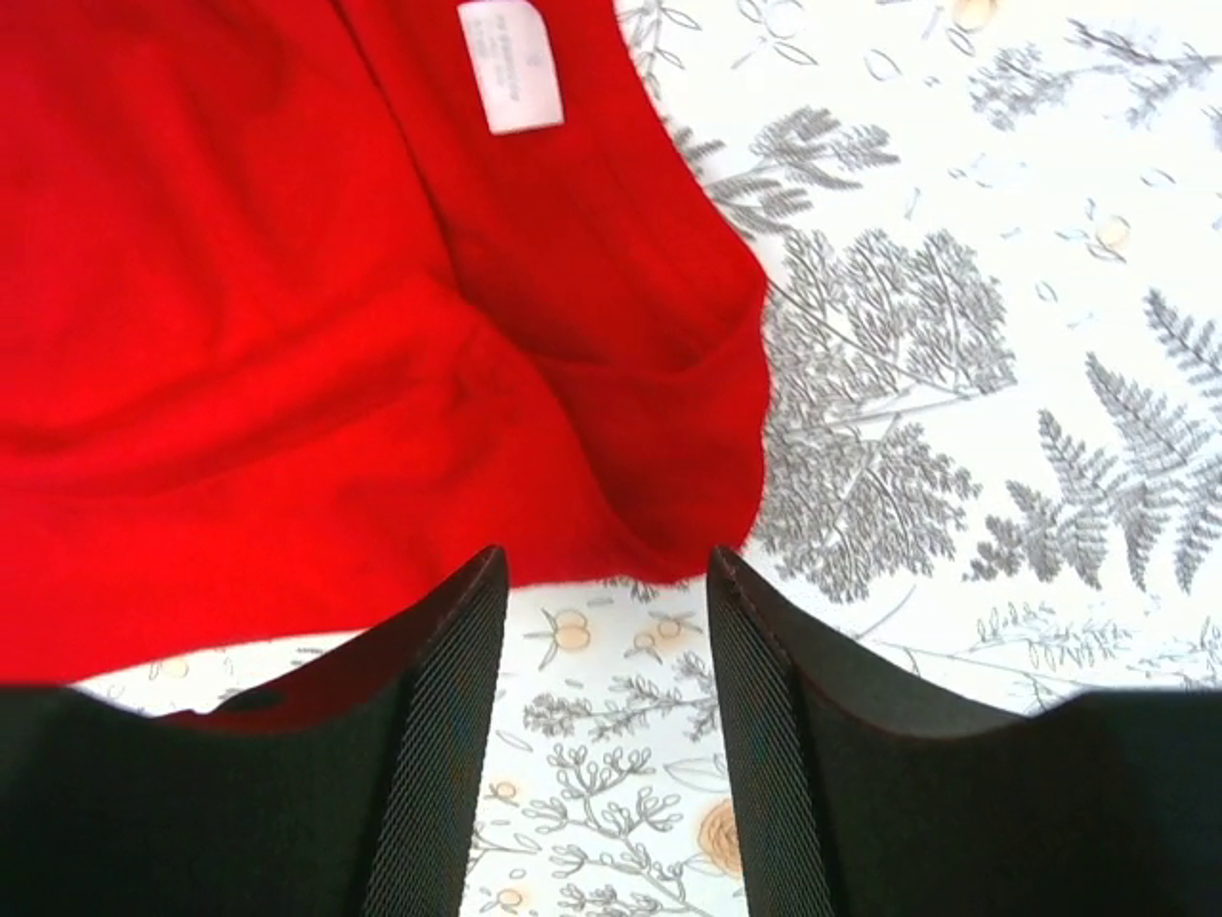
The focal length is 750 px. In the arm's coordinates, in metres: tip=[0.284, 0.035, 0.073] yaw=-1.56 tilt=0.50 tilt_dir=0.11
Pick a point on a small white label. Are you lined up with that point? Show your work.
Small white label: pixel (506, 29)
Going straight down, the gripper lands at: (619, 461)
Offset right in the picture ≈ -0.024 m
Offset up in the picture ≈ 0.101 m
Picture right, in the arm's axes = (cos(yaw), sin(yaw)) = (cos(-1.56), sin(-1.56)) = (0.011, -1.000)
Picture up, in the arm's axes = (-sin(yaw), cos(yaw)) = (1.000, 0.011)
Move = offset right × picture right + offset up × picture up = -0.024 × (0.011, -1.000) + 0.101 × (1.000, 0.011) = (0.101, 0.025) m
Goal = tip + move = (0.284, 0.035) + (0.101, 0.025) = (0.385, 0.060) m
Distance to move = √(0.101² + 0.025²) = 0.104 m
Lined up (within 0.02 m)? 0.104 ≥ 0.02, so no
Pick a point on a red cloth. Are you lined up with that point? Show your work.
Red cloth: pixel (337, 339)
Going straight down, the gripper lands at: (619, 461)
Offset right in the picture ≈ -0.072 m
Offset up in the picture ≈ 0.033 m
Picture right, in the arm's axes = (cos(yaw), sin(yaw)) = (cos(-1.56), sin(-1.56)) = (0.011, -1.000)
Picture up, in the arm's axes = (-sin(yaw), cos(yaw)) = (1.000, 0.011)
Move = offset right × picture right + offset up × picture up = -0.072 × (0.011, -1.000) + 0.033 × (1.000, 0.011) = (0.032, 0.072) m
Goal = tip + move = (0.284, 0.035) + (0.032, 0.072) = (0.316, 0.107) m
Distance to move = √(0.032² + 0.072²) = 0.079 m
Lined up (within 0.02 m)? 0.079 ≥ 0.02, so no
